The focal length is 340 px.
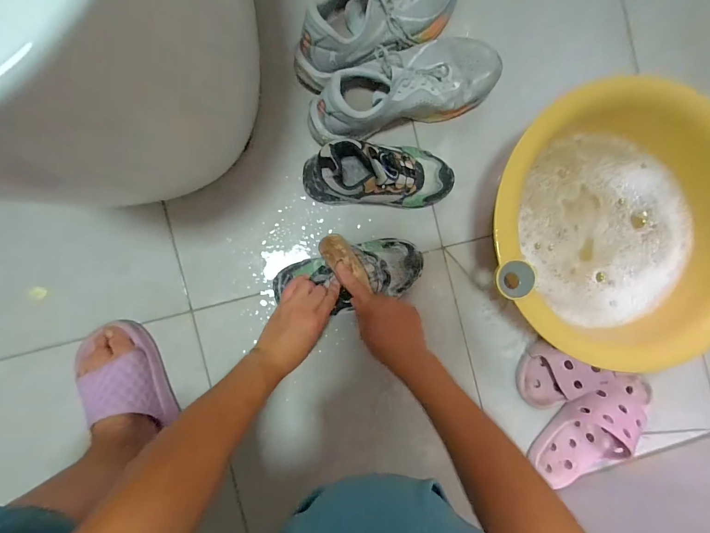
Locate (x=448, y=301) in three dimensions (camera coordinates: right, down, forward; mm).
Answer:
(148, 56, 540)

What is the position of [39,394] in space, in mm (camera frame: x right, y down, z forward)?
(-443, 180, 478)

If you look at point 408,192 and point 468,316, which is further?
point 468,316

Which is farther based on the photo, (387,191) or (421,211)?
(421,211)

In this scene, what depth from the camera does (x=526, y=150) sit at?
0.411 metres

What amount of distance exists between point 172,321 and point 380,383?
330 mm

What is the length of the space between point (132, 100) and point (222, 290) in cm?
26.6

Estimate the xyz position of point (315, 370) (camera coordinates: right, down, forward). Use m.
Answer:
(-0.062, 0.161, 0.528)

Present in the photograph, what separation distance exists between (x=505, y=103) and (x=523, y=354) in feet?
1.340

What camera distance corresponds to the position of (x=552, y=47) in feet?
1.837

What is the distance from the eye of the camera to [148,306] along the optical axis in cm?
52.6

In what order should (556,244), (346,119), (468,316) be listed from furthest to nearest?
(468,316)
(556,244)
(346,119)

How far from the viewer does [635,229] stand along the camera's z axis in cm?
50.6

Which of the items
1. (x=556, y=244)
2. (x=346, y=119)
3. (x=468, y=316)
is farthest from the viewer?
(x=468, y=316)

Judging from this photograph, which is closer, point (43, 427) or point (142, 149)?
point (142, 149)

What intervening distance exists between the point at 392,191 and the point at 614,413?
477 mm

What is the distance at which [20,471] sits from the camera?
0.460 meters

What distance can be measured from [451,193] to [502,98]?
180mm

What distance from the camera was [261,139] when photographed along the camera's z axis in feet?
1.688

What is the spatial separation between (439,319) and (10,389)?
2.039 ft

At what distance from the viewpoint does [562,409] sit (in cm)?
55.4

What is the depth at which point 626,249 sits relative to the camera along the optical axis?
50.6cm

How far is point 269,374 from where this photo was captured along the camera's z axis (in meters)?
0.382
